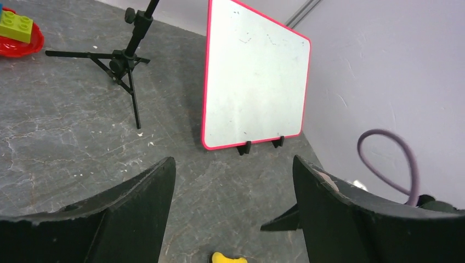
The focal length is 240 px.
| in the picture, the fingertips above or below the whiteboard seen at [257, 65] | below |
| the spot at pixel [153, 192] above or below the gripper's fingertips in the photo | below |
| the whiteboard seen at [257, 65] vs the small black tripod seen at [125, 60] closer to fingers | the small black tripod |
